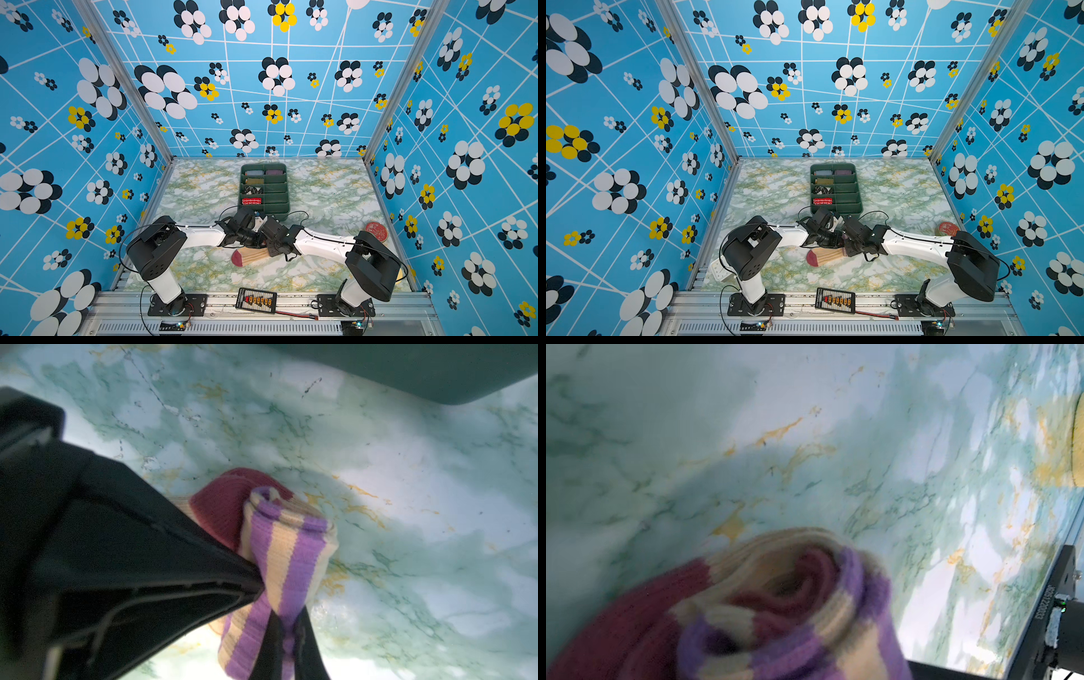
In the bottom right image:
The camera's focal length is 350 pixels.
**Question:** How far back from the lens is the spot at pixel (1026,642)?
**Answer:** 30.3 centimetres.

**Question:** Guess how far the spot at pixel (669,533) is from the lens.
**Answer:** The depth is 8.2 centimetres.

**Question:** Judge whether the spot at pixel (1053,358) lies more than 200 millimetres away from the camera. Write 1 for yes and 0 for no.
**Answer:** 1

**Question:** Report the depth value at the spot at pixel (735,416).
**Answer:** It's roughly 9.3 centimetres from the lens.

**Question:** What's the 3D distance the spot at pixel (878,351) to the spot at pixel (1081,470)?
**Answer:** The distance is about 37.0 centimetres.

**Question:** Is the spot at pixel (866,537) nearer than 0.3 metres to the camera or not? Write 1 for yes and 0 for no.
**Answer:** 1

